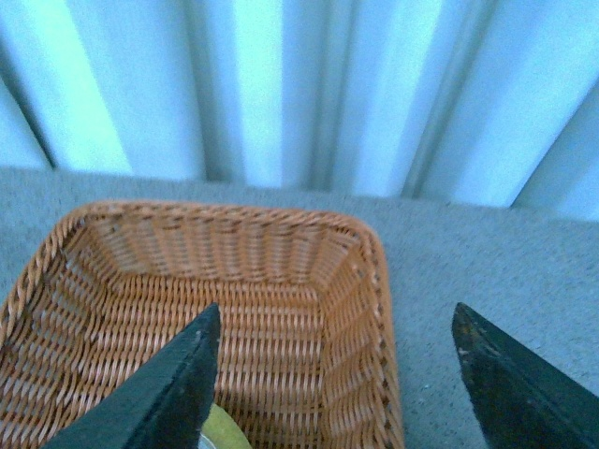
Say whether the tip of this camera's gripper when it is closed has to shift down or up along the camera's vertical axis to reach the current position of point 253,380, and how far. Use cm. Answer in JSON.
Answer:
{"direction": "down", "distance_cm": 8.3}

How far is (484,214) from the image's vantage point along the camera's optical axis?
1.321 feet

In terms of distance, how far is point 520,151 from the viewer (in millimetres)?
351

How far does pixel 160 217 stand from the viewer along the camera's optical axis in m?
0.29

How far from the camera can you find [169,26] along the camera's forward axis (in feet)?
0.96

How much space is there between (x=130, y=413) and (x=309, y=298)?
244 millimetres

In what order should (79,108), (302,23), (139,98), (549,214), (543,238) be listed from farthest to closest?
1. (549,214)
2. (543,238)
3. (79,108)
4. (139,98)
5. (302,23)

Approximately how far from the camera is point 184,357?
7.8cm

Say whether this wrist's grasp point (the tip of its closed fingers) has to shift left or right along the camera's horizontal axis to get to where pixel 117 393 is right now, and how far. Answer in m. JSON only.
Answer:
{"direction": "left", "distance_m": 0.042}

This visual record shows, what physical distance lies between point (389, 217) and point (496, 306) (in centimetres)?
13.1

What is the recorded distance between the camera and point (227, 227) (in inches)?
11.43

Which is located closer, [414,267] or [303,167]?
[414,267]

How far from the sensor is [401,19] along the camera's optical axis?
281 millimetres

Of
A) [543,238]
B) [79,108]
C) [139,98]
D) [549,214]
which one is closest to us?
[139,98]

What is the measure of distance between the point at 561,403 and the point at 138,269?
0.997 feet

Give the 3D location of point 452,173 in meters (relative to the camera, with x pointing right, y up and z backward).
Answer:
(0.167, 0.061, -0.408)

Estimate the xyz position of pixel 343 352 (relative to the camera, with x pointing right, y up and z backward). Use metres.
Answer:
(0.030, -0.084, -0.254)

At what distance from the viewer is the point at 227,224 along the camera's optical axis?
28.8 centimetres

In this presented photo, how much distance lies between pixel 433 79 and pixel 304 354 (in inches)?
9.72

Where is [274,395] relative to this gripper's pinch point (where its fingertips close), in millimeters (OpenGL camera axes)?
(-25, -92, -155)

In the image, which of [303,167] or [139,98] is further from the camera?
[303,167]

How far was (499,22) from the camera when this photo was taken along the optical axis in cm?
29.8

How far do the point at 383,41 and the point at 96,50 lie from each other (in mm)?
228

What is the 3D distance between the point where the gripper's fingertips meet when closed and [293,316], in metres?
0.20

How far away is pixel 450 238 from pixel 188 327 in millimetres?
339

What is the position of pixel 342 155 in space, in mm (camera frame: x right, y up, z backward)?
(46, 80, -406)

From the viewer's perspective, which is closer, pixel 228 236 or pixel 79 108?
pixel 228 236
